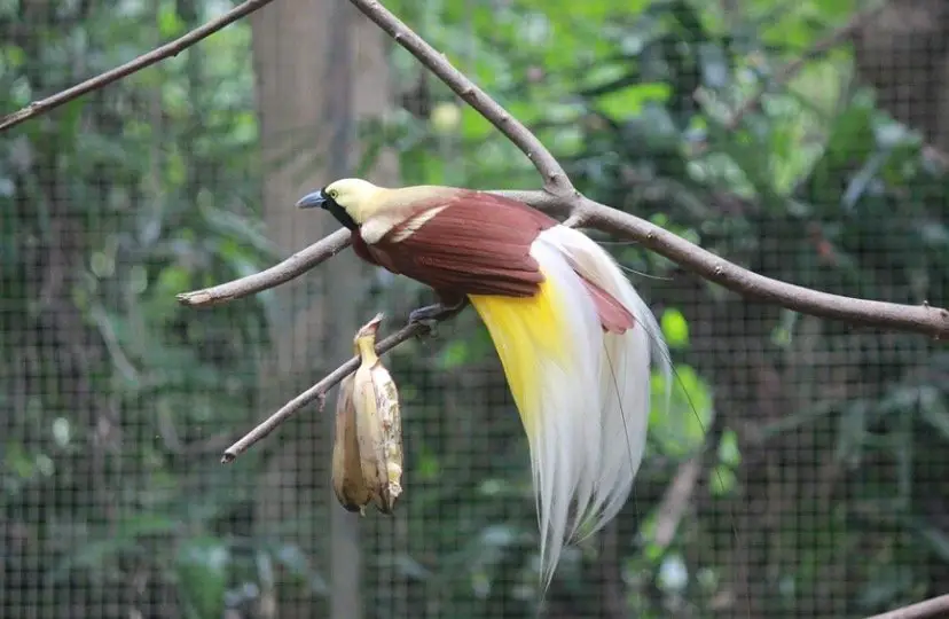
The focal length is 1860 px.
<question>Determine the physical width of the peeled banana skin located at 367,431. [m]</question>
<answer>0.05 metres</answer>
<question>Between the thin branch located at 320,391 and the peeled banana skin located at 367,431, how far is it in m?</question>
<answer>0.10 metres</answer>
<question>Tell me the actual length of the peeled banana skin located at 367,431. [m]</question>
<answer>0.16 metres</answer>
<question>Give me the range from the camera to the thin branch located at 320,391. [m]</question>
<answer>1.66 metres</answer>
